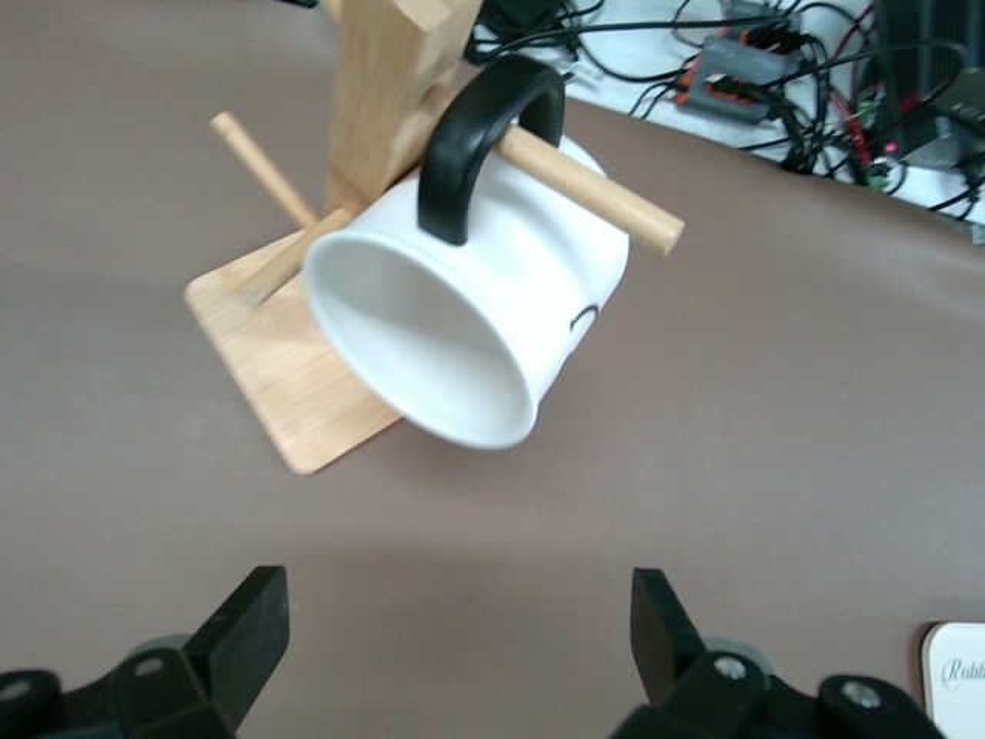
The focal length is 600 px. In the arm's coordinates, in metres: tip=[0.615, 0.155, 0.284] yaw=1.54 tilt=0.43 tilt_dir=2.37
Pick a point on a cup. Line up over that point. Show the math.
Cup: at (456, 331)
Spot straight below the gripper: (367, 548)
Error right in the picture ≈ 0.007 m
Error up in the picture ≈ 0.089 m
Picture right, in the arm's axes = (cos(yaw), sin(yaw)) = (cos(1.54), sin(1.54)) = (0.031, 1.000)
Picture up, in the arm's axes = (-sin(yaw), cos(yaw)) = (-1.000, 0.031)
Move = error right × picture right + error up × picture up = 0.007 × (0.031, 1.000) + 0.089 × (-1.000, 0.031) = (-0.089, 0.010) m
Target = tip + move = (0.615, 0.155) + (-0.089, 0.010) = (0.526, 0.165) m
Length of the move = √((-0.089)² + 0.010²) = 0.090 m
Already lined up (within 0.02 m)? 0.090 ≥ 0.02, so no
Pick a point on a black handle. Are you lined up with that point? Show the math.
Black handle: at (517, 85)
Spot straight below the gripper: (367, 548)
Error right in the picture ≈ 0.007 m
Error up in the picture ≈ 0.136 m
Picture right, in the arm's axes = (cos(yaw), sin(yaw)) = (cos(1.54), sin(1.54)) = (0.031, 1.000)
Picture up, in the arm's axes = (-sin(yaw), cos(yaw)) = (-1.000, 0.031)
Move = error right × picture right + error up × picture up = 0.007 × (0.031, 1.000) + 0.136 × (-1.000, 0.031) = (-0.136, 0.011) m
Target = tip + move = (0.615, 0.155) + (-0.136, 0.011) = (0.479, 0.166) m
Length of the move = √((-0.136)² + 0.011²) = 0.136 m
Lined up (within 0.02 m)? 0.136 ≥ 0.02, so no
